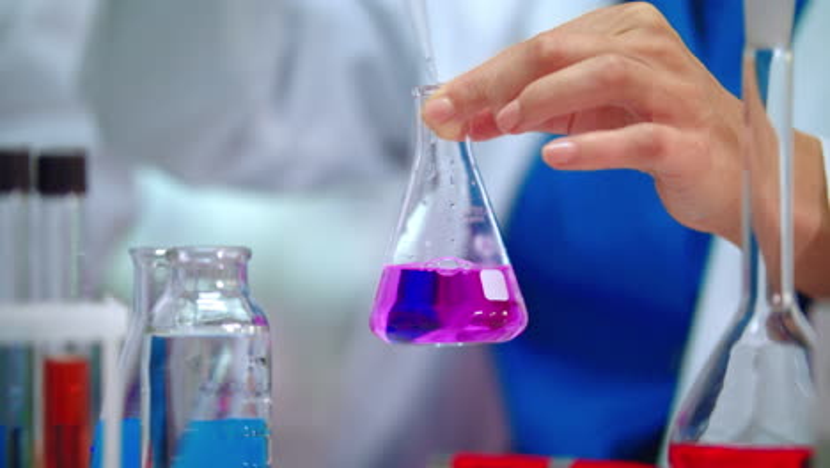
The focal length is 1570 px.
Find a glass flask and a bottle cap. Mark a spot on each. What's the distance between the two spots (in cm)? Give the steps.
Glass flask: at (446, 254), depth ≈ 58.3 cm
Bottle cap: at (62, 171), depth ≈ 59.9 cm
Difference across the image ≈ 14.9 cm
Depth difference = 59.9 − 58.3 = 1.6 cm
Total distance = √(difference across the image² + depth difference²) = √(14.9² + 1.6²) = 15.0 cm
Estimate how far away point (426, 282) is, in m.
0.57
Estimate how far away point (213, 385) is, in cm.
56.1
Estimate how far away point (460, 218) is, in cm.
59.9
